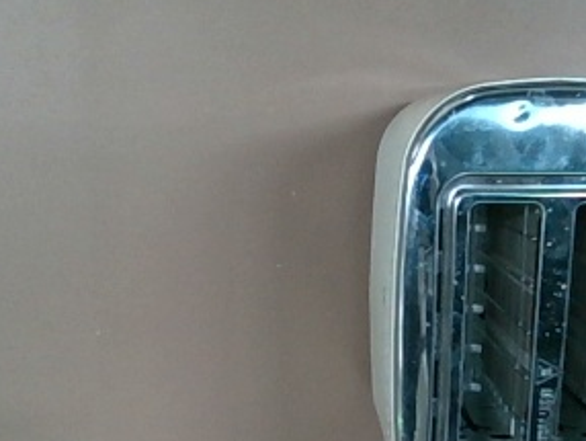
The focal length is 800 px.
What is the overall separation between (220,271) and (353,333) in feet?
0.35

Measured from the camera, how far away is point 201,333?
578mm

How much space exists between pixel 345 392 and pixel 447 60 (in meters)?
0.25

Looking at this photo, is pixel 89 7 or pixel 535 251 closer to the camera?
pixel 535 251

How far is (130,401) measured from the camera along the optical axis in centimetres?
58.5

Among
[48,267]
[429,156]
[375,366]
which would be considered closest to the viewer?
[429,156]

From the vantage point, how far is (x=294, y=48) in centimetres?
55.6

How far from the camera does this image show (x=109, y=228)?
22.45 inches

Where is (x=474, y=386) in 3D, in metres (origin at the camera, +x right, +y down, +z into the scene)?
(0.115, 0.105, 0.491)

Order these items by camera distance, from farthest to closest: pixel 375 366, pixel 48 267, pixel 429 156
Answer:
1. pixel 48 267
2. pixel 375 366
3. pixel 429 156

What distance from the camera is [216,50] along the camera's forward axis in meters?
0.56

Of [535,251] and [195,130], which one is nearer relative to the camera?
[535,251]

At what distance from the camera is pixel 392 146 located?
1.553ft

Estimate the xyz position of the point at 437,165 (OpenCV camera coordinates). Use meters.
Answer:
(0.069, -0.026, 0.383)

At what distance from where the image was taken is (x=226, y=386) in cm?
58.3

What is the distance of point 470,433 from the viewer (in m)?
0.42

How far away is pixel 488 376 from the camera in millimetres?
477

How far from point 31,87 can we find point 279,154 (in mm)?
174

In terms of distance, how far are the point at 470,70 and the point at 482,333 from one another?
186 millimetres

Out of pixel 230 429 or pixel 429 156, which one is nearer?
pixel 429 156

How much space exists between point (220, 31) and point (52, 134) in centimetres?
13.5

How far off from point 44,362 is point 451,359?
1.062ft

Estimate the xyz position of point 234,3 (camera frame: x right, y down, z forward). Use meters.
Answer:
(-0.039, -0.143, 0.553)
